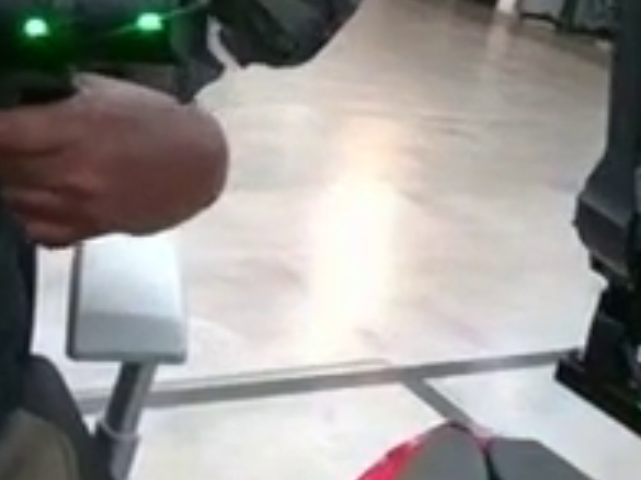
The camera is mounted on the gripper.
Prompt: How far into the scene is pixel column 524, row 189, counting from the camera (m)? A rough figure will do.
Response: I'd say 4.78 metres.

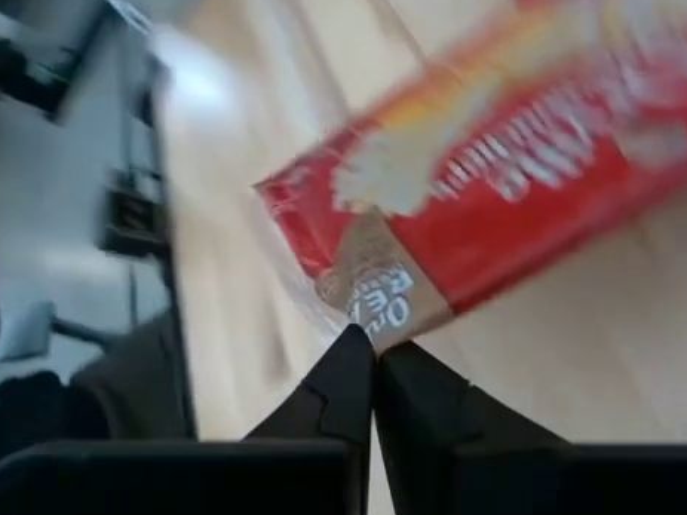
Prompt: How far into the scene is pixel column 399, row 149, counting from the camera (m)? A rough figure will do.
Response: I'd say 0.12 metres.

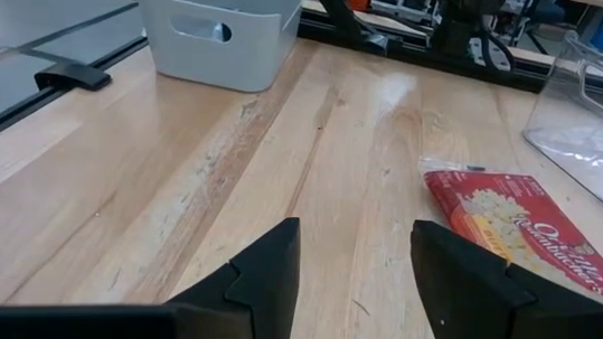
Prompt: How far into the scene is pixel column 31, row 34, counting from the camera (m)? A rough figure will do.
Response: I'd say 2.29 metres.

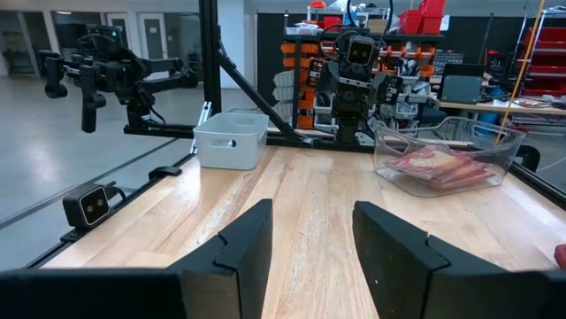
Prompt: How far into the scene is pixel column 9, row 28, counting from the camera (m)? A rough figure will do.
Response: I'd say 4.48 metres.

